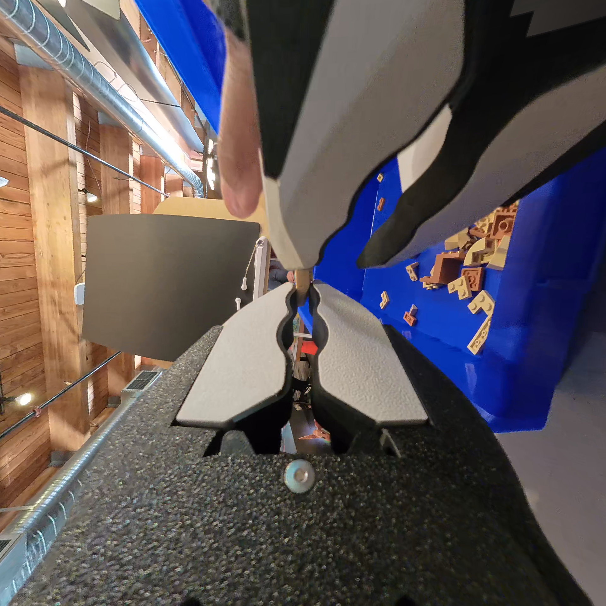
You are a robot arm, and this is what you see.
<question>Estimate how far the spot at (85,102) lies from the spot at (24,4) in the physical scene. [meters] Roughly is fine. Return JSON.</question>
<answer>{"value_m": 2.0}</answer>
<question>depth from camera for the spot at (568,335)
[meters] Roughly is fine. Return JSON.</question>
<answer>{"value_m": 0.1}</answer>
<question>How far does the spot at (85,102) lie from the point of view of this shot? [meters] Roughly is fine. Return JSON.</question>
<answer>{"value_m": 3.3}</answer>
<question>From the camera, how far is the spot at (56,113)? [meters] Roughly is fine. Return JSON.</question>
<answer>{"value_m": 2.6}</answer>
<question>Please identify which of the spot at (303,35) and the spot at (206,383) is nearest the camera. Return JSON.</question>
<answer>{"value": "spot at (303,35)"}</answer>
<question>Please identify which of the spot at (18,477) and the spot at (24,4) is nearest the camera. Return JSON.</question>
<answer>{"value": "spot at (24,4)"}</answer>
<question>How much distance lies between the spot at (56,113) and the spot at (206,383), point to point? [meters] Roughly is fine. Return JSON.</question>
<answer>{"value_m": 4.0}</answer>
